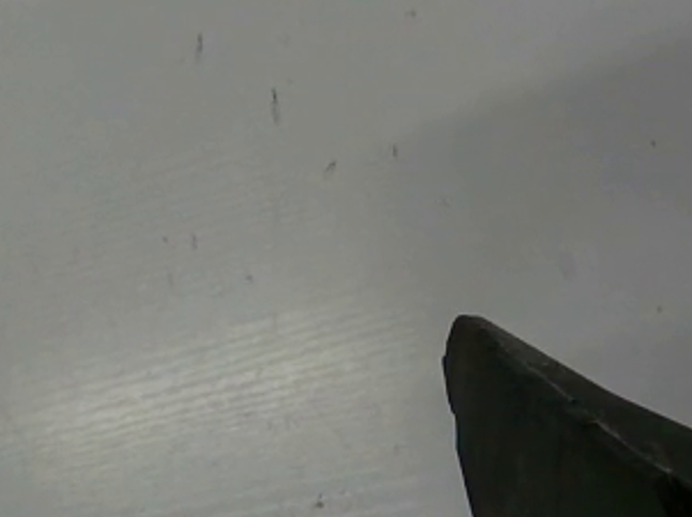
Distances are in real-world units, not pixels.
Measure the straight-line distance from the point at (612, 272) to the point at (456, 132). -> about 5.8 cm
the depth at the point at (5, 111)? -> about 32.2 cm
For this image, is the camera closer to the point at (612, 272) or not, when compared with the point at (14, 214)? -> yes
